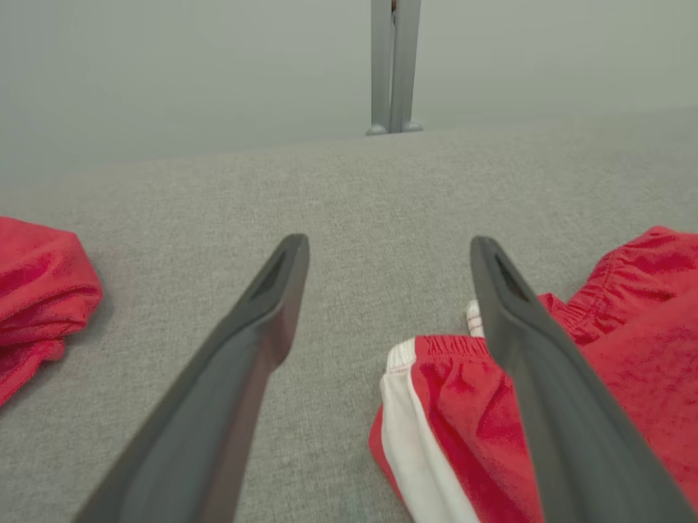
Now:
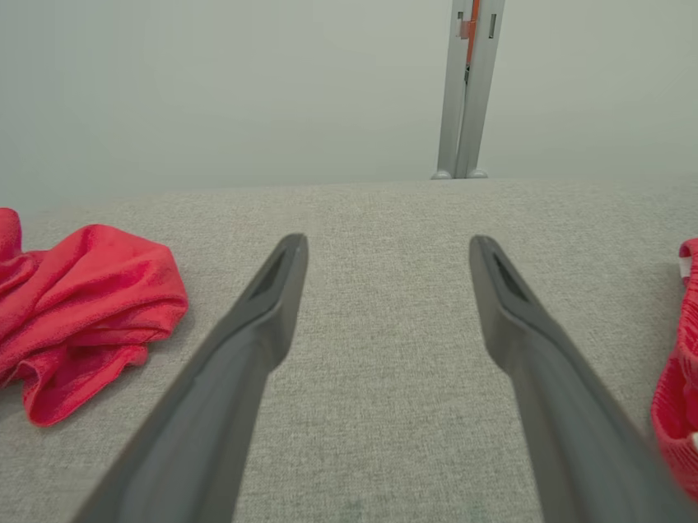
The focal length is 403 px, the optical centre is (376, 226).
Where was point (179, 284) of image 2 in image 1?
[89, 272]
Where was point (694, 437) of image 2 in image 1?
hidden
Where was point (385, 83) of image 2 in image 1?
[308, 35]
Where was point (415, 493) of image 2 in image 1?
[344, 447]
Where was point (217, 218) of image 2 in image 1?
[132, 195]
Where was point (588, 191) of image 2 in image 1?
[511, 138]
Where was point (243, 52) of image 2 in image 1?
[147, 6]
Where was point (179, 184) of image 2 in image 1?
[96, 158]
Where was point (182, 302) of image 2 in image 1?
[95, 290]
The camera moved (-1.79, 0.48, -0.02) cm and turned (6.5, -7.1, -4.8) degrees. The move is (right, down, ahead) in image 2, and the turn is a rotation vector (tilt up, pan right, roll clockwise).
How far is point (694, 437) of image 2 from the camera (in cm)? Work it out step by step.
Match in image 1: hidden, so can't triangulate
Depth by eye ≈ 14.0 cm
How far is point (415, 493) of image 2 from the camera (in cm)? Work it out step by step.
Match in image 1: (344, 447)
Lens distortion: small
Corrected for the turn = (344, 447) rotated by (-6.5, 7.1, 4.8) degrees = (372, 508)
Shift in x = 372 - 415 = -43 px
Pixels from centre = 372 - 376 = -4 px
Depth = (focal length · move right - pixels from centre · move ahead) / shift = (403 · (-1.79) - (-4) · (-0.02)) / (-43) = (-721.37 - 0.08) / (-43) = -721.45 / (-43) = 16.8 cm
